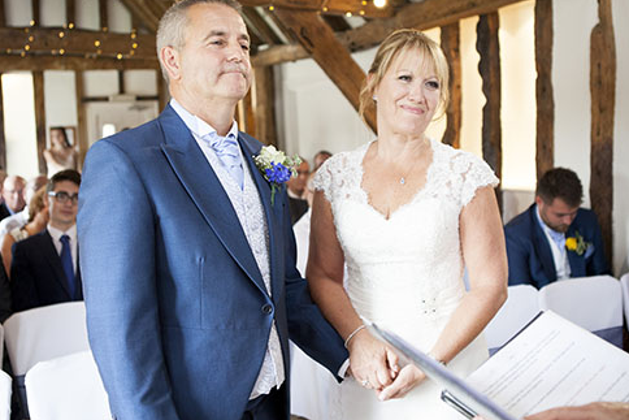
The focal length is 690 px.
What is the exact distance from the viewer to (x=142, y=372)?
1482 millimetres

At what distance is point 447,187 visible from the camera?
207 cm

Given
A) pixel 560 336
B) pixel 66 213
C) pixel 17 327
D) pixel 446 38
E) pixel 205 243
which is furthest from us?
pixel 446 38

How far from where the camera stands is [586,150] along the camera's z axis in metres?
5.60

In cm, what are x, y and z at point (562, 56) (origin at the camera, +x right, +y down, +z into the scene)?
(208, -129, 574)

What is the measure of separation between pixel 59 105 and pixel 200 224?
1309 centimetres

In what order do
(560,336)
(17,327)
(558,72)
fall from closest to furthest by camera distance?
(560,336)
(17,327)
(558,72)

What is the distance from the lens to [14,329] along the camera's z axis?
3153 millimetres

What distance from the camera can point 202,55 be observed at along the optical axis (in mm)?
1689

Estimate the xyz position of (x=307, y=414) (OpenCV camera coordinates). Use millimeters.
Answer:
(-40, 1165, 4007)

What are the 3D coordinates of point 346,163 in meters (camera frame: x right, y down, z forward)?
(0.10, -0.15, 2.27)

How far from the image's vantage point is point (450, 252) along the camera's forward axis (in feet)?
6.91

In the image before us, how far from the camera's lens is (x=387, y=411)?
2.09 m

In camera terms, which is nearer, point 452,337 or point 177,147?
point 177,147

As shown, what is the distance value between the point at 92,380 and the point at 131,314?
113 cm

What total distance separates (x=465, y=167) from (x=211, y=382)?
993 millimetres

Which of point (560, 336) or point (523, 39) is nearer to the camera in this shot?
point (560, 336)

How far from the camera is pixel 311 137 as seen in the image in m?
10.7

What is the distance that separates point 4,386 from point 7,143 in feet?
39.9

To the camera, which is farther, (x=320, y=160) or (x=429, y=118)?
(x=320, y=160)

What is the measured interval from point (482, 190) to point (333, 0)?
5719mm

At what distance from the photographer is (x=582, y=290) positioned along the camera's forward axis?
140 inches

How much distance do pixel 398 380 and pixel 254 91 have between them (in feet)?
35.0
